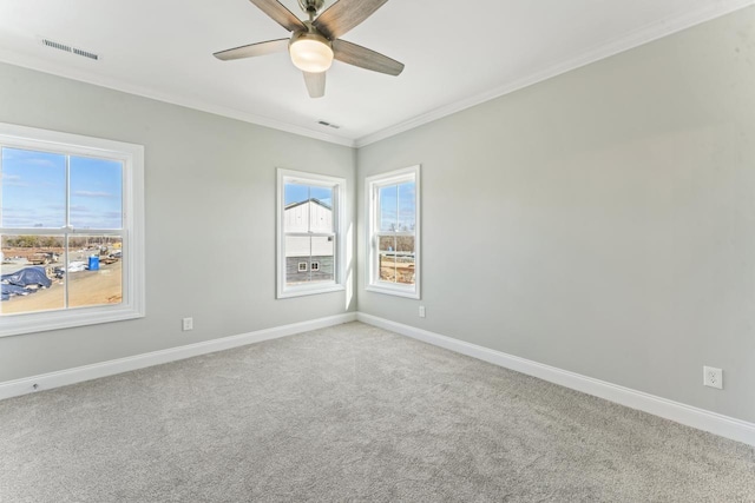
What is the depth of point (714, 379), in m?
2.096
